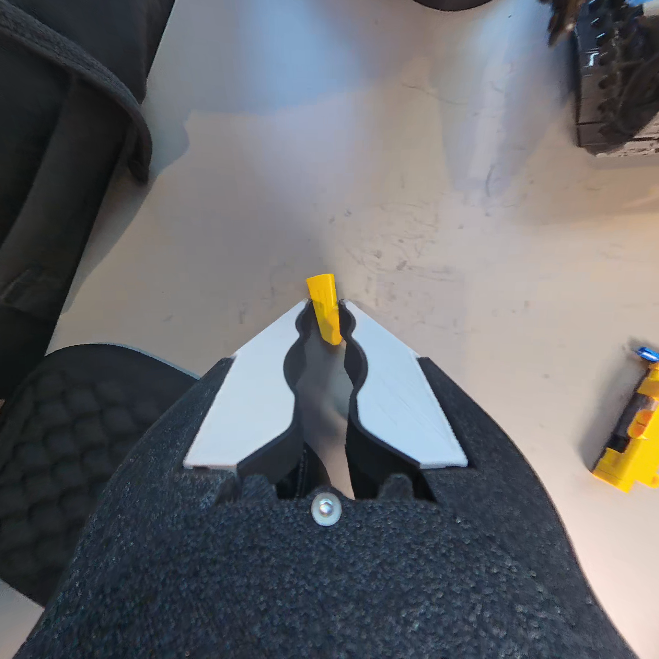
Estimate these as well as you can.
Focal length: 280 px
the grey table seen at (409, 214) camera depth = 15.6 cm
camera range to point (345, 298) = 15.5 cm
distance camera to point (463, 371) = 15.0 cm
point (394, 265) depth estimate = 15.5 cm
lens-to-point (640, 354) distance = 14.2 cm
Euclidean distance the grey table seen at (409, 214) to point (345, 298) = 6.0 cm
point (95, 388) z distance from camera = 13.9 cm
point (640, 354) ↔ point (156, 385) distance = 24.9 cm
